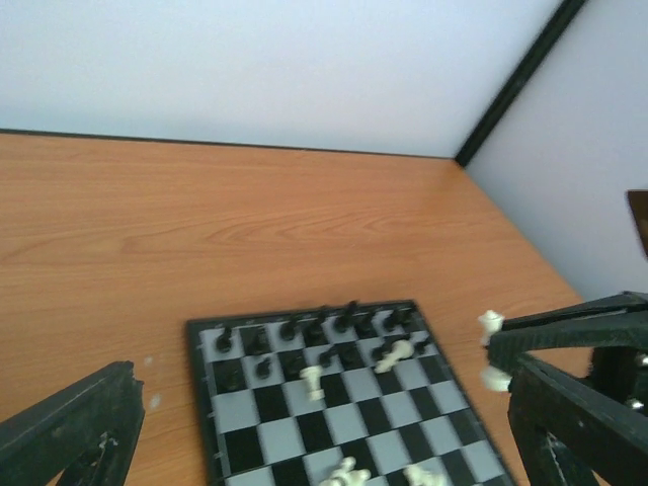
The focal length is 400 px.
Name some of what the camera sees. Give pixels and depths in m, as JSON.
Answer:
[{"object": "board", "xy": [263, 430], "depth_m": 0.329}]

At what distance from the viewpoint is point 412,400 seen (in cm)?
39.9

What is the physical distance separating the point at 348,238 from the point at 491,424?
28.9 cm

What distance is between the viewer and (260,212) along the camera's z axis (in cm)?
54.4

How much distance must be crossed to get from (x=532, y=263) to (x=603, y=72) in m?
0.357

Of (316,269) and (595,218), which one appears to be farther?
(595,218)

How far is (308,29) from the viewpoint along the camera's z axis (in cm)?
57.5

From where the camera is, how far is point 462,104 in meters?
0.823

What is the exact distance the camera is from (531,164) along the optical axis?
2.655 feet

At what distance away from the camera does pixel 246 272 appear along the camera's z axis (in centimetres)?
46.2

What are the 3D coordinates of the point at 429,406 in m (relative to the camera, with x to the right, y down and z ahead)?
(0.111, 0.165, 0.401)

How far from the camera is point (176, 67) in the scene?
54.3 cm

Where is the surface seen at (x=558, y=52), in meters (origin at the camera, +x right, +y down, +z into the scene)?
(0.454, -0.366, 0.747)

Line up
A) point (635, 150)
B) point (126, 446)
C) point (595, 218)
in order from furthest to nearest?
point (595, 218) → point (635, 150) → point (126, 446)

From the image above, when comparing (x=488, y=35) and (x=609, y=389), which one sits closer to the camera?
(x=609, y=389)

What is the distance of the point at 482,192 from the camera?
82.9 centimetres

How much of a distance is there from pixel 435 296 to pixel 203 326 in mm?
321

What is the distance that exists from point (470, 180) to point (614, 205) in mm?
261
